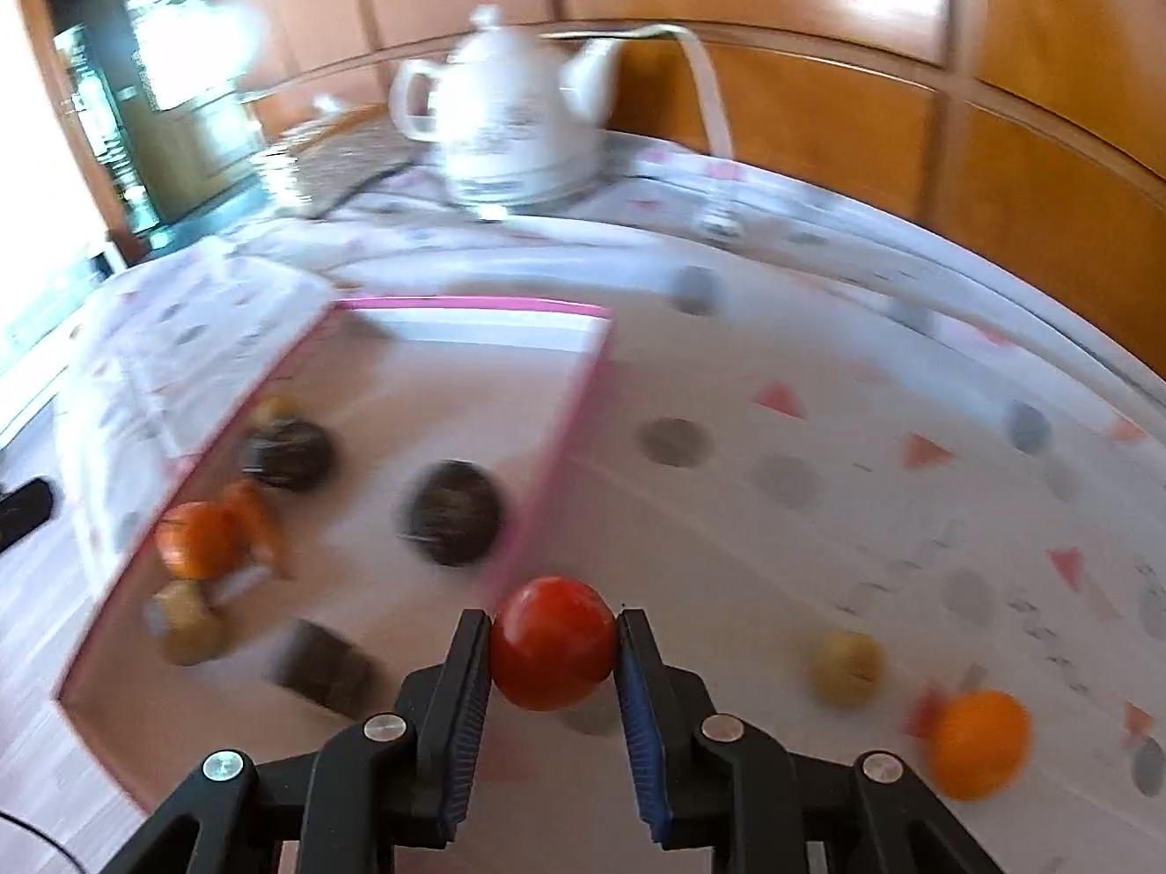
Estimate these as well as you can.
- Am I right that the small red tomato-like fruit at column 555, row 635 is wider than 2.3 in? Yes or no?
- No.
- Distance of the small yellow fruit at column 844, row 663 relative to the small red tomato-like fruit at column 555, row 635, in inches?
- About 4.4 in.
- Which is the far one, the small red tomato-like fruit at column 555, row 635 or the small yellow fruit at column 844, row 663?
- The small yellow fruit.
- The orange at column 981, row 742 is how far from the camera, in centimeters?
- About 11.8 cm.
